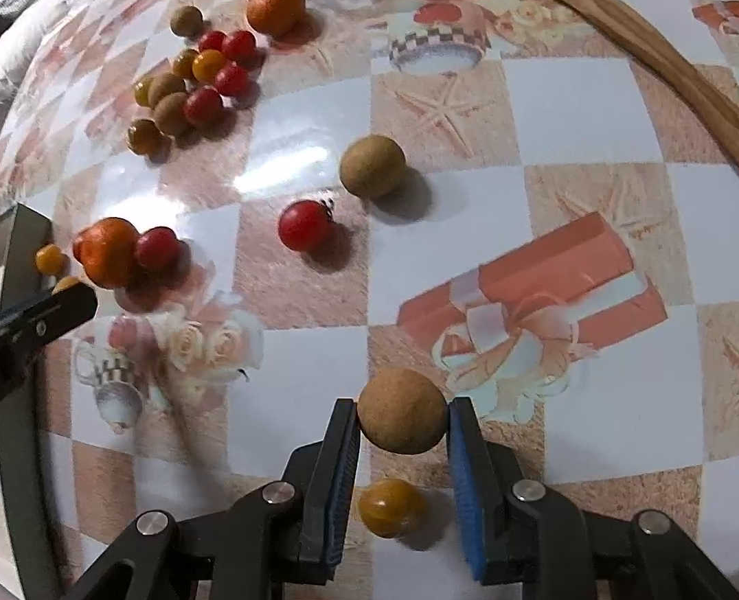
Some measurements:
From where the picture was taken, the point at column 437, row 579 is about 13.5 cm away.
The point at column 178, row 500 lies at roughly 17.4 cm from the camera.
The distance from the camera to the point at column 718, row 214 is 13.0 cm.
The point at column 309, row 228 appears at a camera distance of 16.4 cm.
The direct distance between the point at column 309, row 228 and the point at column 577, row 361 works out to 11.4 cm.
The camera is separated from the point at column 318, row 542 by 6.5 cm.
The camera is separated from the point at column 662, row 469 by 12.0 cm.
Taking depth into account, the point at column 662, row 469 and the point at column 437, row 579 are 9.6 cm apart.
